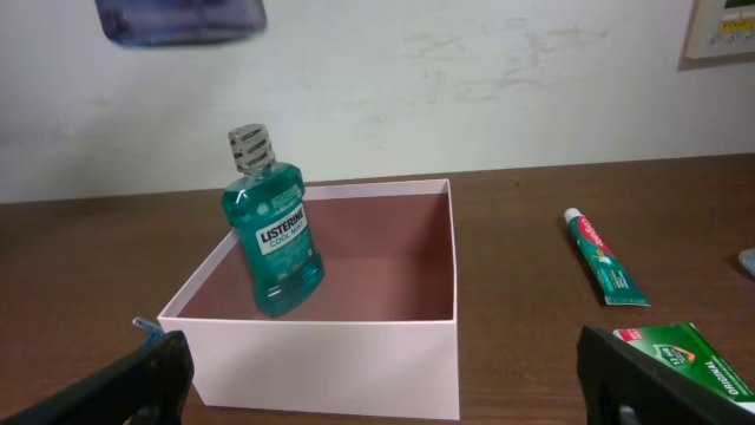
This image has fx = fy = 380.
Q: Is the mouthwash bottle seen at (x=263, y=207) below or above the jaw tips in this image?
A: above
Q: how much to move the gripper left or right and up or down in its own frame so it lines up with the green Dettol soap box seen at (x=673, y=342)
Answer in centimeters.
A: 20.0 cm right, 11.5 cm down
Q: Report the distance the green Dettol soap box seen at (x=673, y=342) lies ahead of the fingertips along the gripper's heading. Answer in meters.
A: 0.125 m
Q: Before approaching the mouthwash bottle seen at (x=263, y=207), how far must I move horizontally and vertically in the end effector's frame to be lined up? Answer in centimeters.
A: 9.3 cm left, 5.8 cm down
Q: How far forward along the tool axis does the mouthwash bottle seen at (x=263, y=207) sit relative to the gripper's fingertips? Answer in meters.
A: 0.219 m
